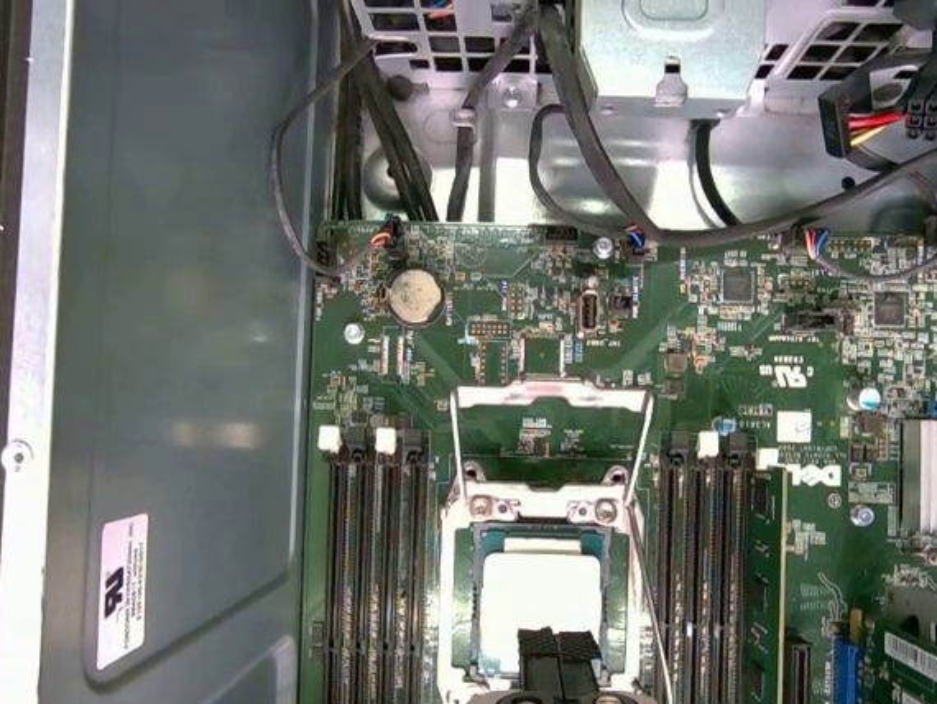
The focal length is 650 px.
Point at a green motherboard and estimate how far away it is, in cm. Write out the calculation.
Pixel: (781, 374)
Edge pixels: (308, 483), (900, 489)
Size in pixels = √((900 − 308)² + (489 − 483)²) = 592 px
Actual size ≈ 22.5 cm
Distance from the camera = focal length × actual size / size in pixels = 650 × 22.5 / 592 = 24.7 cm
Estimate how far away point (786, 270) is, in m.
0.248
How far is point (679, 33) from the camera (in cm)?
16.9
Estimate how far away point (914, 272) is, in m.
0.236
